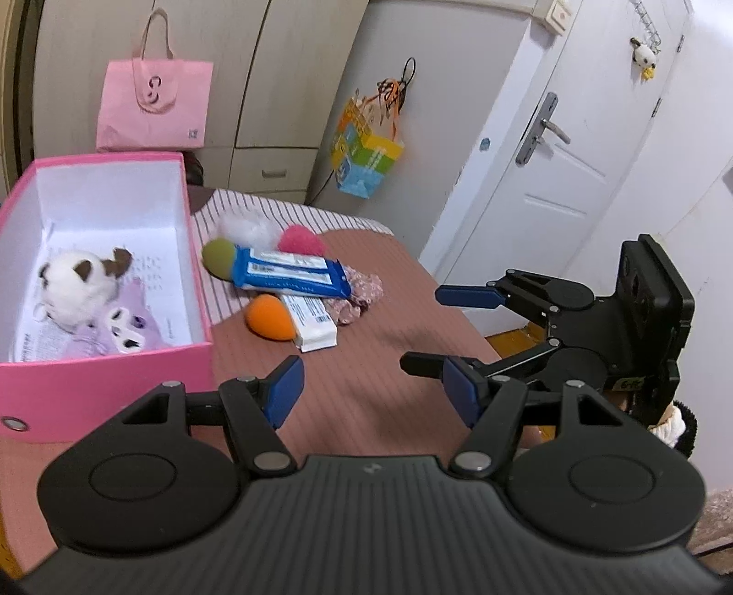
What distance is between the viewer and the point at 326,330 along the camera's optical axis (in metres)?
0.344

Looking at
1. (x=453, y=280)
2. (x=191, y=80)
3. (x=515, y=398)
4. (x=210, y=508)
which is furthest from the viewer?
(x=453, y=280)

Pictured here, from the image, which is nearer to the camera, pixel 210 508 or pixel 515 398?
pixel 210 508

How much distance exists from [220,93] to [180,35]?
0.808 feet

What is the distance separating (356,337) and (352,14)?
1.113 metres

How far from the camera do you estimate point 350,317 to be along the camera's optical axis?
37.4cm

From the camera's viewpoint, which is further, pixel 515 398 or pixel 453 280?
pixel 453 280

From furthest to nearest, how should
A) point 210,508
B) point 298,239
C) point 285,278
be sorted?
point 298,239 → point 285,278 → point 210,508

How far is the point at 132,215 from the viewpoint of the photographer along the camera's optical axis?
0.352 m

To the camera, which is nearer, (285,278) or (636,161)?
(285,278)

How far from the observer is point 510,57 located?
595mm

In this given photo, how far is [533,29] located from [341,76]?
77.5 centimetres

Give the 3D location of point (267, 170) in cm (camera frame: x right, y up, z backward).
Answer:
(-37.9, 42.0, -118.3)

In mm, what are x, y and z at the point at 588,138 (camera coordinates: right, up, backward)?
(705, 467, -871)

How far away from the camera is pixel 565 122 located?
2.564ft

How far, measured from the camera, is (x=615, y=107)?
0.809 m

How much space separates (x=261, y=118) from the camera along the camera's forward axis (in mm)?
1024

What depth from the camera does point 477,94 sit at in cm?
69.0

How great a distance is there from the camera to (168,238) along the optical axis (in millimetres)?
381

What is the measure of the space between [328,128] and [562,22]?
36.93 inches

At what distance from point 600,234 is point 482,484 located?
162.5 centimetres

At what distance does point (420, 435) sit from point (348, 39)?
121.0 centimetres

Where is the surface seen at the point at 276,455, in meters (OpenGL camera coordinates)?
(-0.019, -0.036, -0.063)
